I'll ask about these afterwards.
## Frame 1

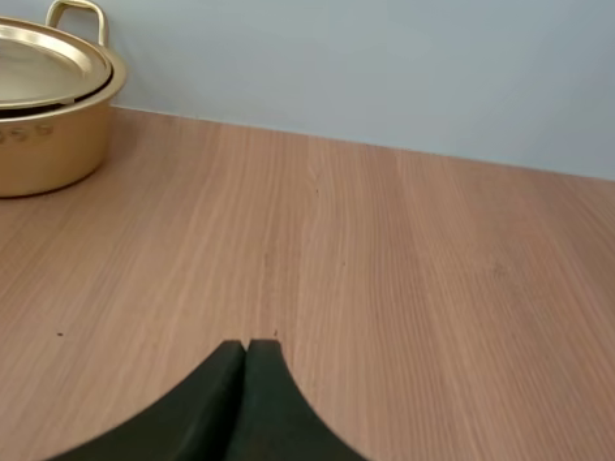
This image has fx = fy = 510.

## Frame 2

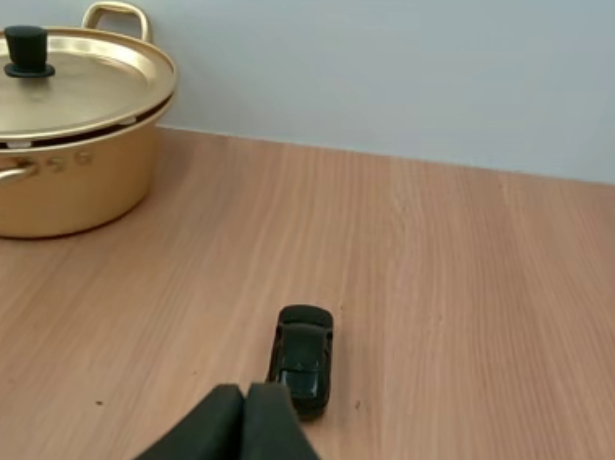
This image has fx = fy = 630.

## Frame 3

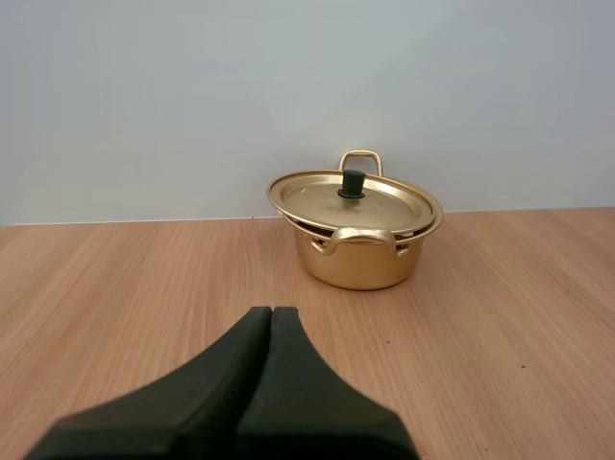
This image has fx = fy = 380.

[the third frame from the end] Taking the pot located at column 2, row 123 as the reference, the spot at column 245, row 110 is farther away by 18.3 centimeters.
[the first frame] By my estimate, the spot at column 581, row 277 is 36.7 centimeters from the camera.
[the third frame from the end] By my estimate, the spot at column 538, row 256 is 38.0 centimeters from the camera.
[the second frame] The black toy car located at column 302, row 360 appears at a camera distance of 27.1 centimeters.
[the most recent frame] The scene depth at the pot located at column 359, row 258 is 33.0 centimeters.
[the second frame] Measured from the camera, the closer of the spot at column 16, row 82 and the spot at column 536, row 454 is the spot at column 536, row 454.
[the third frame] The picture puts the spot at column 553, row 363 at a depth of 29.1 centimeters.
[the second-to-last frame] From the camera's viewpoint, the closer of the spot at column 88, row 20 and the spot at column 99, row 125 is the spot at column 99, row 125.
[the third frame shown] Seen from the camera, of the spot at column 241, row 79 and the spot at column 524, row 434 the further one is the spot at column 241, row 79.
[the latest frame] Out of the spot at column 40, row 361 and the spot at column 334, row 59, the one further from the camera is the spot at column 334, row 59.
